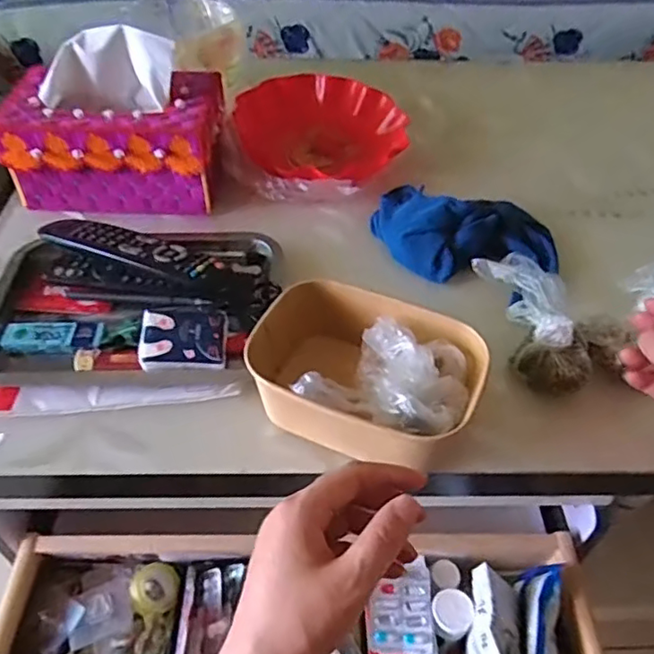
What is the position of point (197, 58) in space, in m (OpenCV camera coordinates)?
(-0.153, -0.317, 0.703)

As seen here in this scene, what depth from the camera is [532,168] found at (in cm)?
69.1

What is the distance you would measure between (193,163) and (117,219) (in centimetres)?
10.7

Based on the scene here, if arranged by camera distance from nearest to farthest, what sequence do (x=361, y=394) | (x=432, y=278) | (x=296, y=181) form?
(x=361, y=394) < (x=432, y=278) < (x=296, y=181)

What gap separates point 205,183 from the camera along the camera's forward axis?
24.11 inches

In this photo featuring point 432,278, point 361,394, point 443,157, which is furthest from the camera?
point 443,157

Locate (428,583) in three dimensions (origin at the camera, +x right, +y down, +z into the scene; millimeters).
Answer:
(99, 250, 579)

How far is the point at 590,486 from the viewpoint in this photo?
18.03 inches

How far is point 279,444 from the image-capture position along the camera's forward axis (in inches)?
18.13

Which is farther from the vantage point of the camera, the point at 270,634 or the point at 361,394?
the point at 361,394

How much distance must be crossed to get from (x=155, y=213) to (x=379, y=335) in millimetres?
321

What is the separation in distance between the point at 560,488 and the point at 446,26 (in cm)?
102.7

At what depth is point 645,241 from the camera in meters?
0.627

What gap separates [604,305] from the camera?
0.544 m

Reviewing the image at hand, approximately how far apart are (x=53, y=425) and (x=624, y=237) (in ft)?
1.884

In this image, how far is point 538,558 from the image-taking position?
601 mm

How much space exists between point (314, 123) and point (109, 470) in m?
0.488

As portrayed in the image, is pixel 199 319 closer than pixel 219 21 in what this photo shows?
Yes

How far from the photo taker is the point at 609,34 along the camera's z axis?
4.065ft

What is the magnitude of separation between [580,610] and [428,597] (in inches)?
5.53

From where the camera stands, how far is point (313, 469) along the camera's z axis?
1.472ft

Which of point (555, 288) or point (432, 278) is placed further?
point (432, 278)

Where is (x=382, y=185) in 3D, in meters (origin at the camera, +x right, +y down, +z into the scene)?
(0.067, -0.172, 0.721)
